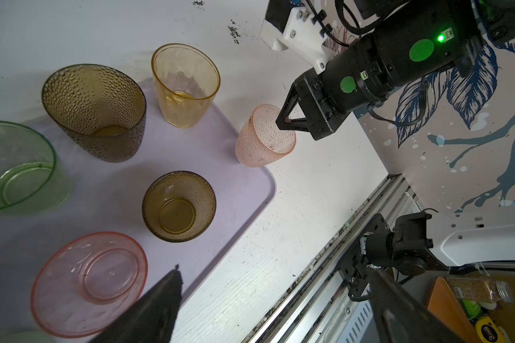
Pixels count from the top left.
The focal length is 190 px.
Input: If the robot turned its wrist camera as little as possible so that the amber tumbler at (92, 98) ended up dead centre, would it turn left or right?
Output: left
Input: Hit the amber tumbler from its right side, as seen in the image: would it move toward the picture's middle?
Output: no
